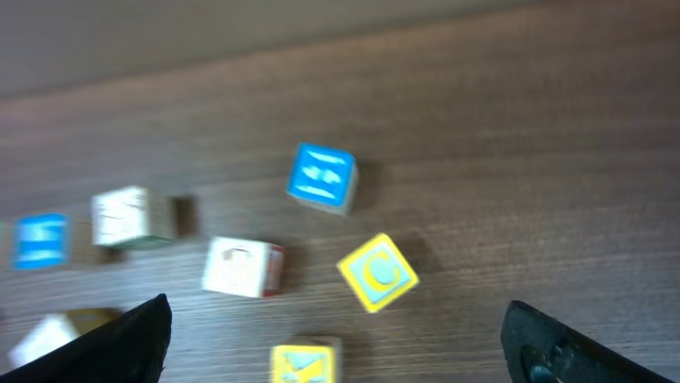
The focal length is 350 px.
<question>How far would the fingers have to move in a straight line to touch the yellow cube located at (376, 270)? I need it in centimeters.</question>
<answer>8.2</answer>
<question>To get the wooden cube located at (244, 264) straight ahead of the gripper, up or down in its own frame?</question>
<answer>down</answer>
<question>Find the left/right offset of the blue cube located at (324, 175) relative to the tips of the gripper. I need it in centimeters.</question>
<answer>left 0.7</answer>
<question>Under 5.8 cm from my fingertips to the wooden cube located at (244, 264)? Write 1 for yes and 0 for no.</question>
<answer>0</answer>
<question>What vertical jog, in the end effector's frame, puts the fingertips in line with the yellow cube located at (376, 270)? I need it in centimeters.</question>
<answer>down 3.8</answer>
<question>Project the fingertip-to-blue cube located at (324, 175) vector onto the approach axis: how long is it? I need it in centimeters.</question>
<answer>10.5</answer>
